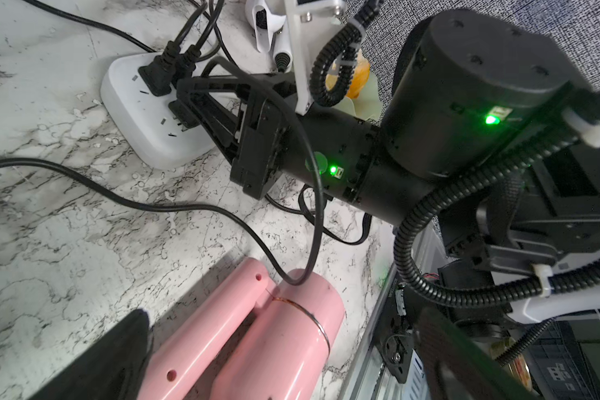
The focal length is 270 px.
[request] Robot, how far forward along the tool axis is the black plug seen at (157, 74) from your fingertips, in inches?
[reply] 7.0 inches
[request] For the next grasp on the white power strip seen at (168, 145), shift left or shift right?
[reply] Left
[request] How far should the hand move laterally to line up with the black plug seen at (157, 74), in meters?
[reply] Left: 0.103 meters
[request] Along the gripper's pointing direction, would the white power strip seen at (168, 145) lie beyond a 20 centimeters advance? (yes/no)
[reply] No
